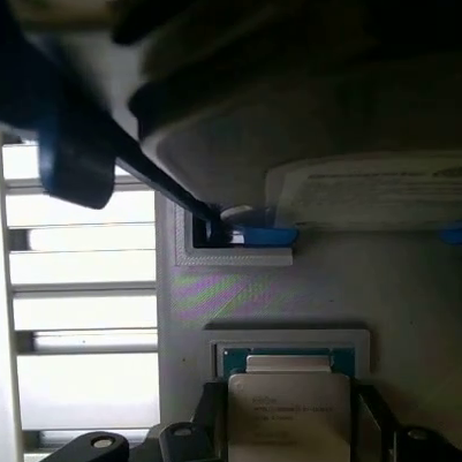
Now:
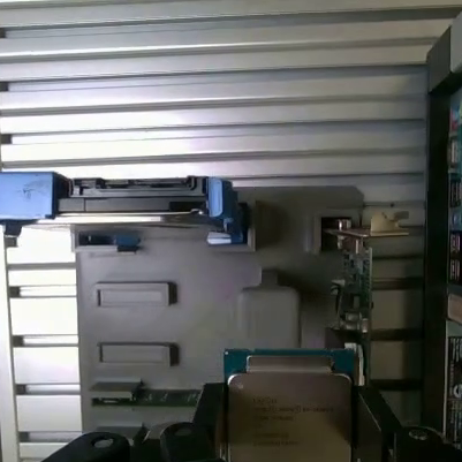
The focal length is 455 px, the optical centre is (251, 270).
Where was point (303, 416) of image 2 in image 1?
moved
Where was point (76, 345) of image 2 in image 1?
hidden
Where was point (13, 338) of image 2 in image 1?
[23, 433]
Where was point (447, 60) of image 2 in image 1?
out of view
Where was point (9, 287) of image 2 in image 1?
[16, 332]
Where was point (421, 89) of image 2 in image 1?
out of view
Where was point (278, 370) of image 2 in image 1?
moved
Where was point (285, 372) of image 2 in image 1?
moved
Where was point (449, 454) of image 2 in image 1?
on the gripper
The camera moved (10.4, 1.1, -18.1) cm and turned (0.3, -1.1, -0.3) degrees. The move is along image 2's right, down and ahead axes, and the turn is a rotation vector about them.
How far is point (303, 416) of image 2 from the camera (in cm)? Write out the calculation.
Same point in image 1: it moved, so can't triangulate
Depth by eye ≈ 14.4 cm
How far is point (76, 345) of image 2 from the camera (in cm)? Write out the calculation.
Same point in image 1: hidden, so can't triangulate
Depth by eye ≈ 35.9 cm
